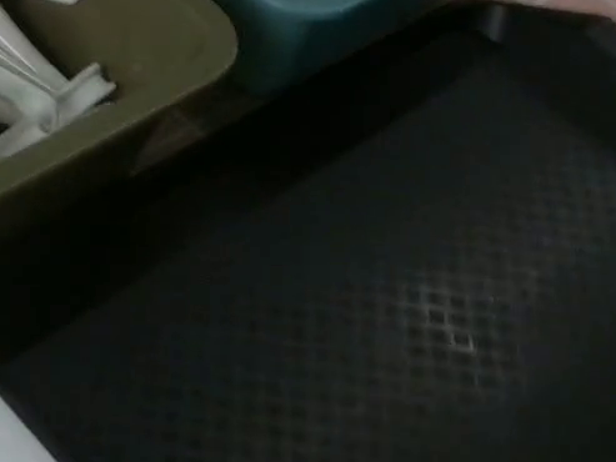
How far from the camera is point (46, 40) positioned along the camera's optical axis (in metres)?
0.549

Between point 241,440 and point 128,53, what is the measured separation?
0.191m

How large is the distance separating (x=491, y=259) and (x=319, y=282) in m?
0.089

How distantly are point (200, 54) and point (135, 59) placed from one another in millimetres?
47

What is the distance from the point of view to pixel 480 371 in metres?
0.508

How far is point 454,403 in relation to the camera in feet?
1.617

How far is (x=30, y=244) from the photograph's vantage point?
48.9cm

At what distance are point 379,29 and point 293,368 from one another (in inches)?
8.27

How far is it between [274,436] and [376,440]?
0.044 m

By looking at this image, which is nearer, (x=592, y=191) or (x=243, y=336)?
(x=243, y=336)

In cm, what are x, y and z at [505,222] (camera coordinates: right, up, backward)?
(9.6, 0.4, -56.9)

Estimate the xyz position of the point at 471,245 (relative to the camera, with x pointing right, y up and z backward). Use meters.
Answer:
(0.078, -0.007, -0.554)

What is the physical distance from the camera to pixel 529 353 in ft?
1.709

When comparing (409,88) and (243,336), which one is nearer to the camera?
(243,336)

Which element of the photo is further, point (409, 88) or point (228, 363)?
point (409, 88)

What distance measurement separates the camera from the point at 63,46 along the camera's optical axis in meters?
0.546

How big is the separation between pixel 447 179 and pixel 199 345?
0.557ft

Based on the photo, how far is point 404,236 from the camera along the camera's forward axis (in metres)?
0.547

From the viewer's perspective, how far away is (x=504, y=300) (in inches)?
21.13

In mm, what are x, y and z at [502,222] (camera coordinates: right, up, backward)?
(95, 4, -569)

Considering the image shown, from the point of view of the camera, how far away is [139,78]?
52.5 cm
